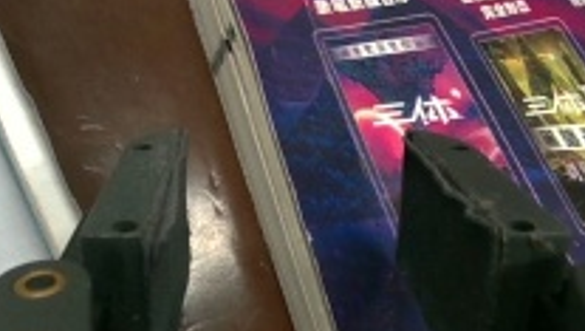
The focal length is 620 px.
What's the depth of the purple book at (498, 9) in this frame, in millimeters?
~167 millimeters
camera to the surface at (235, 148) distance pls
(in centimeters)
~12.8 centimeters
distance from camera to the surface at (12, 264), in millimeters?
~102 millimeters
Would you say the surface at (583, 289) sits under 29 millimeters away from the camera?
no
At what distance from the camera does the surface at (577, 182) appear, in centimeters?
~14.5 centimeters
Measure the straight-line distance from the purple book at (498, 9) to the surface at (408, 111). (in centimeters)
~5.3 centimeters
